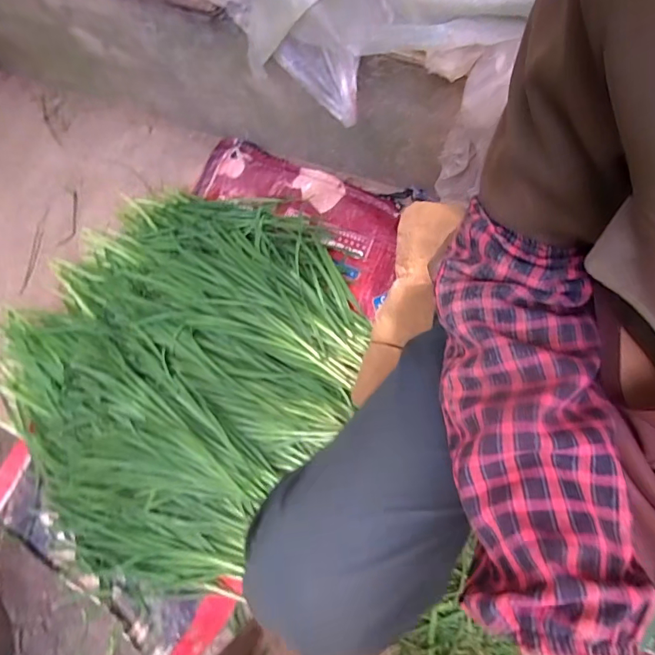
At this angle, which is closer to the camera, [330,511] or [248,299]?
[330,511]

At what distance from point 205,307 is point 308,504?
0.499 m

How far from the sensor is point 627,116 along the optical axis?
15.6 centimetres

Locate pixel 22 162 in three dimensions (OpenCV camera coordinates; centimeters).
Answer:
(-76.5, -42.2, 116.4)

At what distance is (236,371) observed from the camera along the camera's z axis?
746 mm

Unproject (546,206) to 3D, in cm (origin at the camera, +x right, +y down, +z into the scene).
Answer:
(12.6, -7.0, 24.0)

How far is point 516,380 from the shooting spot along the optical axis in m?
0.272

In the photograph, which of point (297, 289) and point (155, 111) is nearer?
point (297, 289)

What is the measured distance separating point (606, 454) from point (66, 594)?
0.928 meters

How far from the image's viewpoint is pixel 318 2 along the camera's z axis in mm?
561

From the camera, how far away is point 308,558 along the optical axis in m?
0.286

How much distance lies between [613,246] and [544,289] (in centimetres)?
9.2

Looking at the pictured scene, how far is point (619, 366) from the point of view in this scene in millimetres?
309

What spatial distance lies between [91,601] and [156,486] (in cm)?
28.1

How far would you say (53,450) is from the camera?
0.784m

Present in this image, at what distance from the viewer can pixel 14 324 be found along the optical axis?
0.782 metres

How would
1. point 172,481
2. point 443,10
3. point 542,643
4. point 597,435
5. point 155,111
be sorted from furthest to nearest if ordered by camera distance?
point 155,111
point 172,481
point 443,10
point 597,435
point 542,643

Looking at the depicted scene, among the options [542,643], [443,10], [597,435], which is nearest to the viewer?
[542,643]

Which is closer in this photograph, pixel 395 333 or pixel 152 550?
pixel 395 333

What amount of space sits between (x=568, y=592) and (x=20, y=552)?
0.972 m

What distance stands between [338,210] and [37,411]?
0.651 meters

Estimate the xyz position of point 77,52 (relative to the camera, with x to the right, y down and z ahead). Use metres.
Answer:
(-0.544, -0.606, 0.992)

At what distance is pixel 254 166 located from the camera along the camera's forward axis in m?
0.999
